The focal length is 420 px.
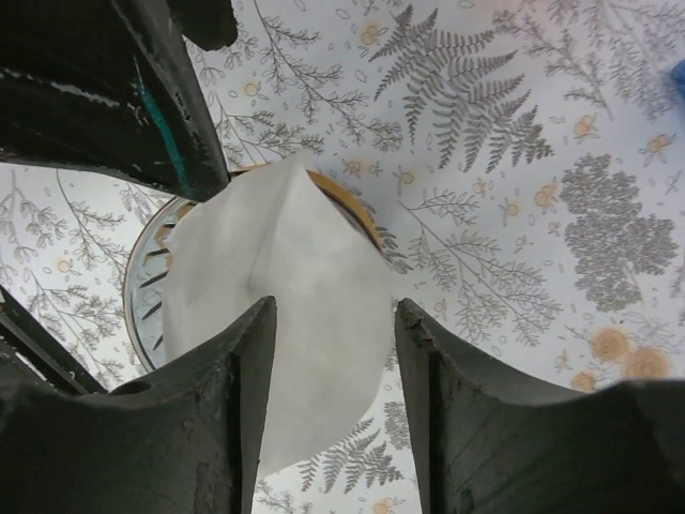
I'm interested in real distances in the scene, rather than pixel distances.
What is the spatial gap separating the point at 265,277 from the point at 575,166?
0.280m

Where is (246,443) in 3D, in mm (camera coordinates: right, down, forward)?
(-22, 44, 100)

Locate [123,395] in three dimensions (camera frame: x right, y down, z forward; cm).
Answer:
(-3.6, 2.3, 7.0)

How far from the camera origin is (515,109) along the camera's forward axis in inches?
12.52

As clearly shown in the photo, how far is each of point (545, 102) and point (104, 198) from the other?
34.6 cm

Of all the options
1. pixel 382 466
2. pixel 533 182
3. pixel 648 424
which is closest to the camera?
pixel 648 424

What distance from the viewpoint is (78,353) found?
1.121 feet

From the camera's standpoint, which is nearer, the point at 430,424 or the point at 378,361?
the point at 430,424

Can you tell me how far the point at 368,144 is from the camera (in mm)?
320

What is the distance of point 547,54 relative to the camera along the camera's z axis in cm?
31.2

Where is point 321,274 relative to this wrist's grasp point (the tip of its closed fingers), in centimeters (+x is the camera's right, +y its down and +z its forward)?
(-0.5, -1.1, 1.5)

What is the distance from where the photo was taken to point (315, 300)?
0.166 metres

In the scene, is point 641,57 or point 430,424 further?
point 641,57

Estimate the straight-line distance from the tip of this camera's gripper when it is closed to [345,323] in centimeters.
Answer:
1.9

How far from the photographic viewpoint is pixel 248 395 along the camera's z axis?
0.102 metres

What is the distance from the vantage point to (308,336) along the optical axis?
0.549 ft

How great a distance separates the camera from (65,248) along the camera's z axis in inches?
12.86

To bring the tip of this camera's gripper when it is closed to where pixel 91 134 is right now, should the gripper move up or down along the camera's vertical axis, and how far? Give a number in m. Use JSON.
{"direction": "up", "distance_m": 0.044}

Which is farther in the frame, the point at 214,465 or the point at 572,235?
the point at 572,235

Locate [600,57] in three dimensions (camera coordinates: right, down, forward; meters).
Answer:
(0.196, -0.152, 0.313)

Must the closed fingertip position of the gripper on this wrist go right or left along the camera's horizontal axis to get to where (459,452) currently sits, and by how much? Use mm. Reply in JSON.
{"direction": "right", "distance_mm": 23}

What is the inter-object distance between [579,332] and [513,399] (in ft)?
1.118

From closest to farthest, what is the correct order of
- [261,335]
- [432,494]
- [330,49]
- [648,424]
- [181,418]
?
[648,424] → [181,418] → [432,494] → [261,335] → [330,49]

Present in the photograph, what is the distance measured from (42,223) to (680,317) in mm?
525

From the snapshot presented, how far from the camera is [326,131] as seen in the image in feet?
1.040

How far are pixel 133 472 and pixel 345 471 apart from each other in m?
0.353

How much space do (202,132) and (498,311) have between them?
30.6 centimetres
